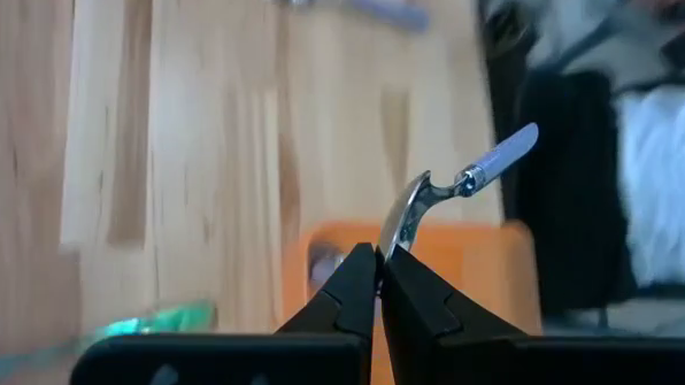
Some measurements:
camera-to-surface at 120,136 distance: 23 cm
camera-to-surface at 361,290 distance: 7 cm
camera-to-surface at 468,33 distance: 39 cm
camera-to-surface at 115,379 distance: 3 cm
camera-to-surface at 459,128 distance: 36 cm
camera-to-surface at 108,270 distance: 22 cm
sensor-to-surface at 183,331 distance: 23 cm
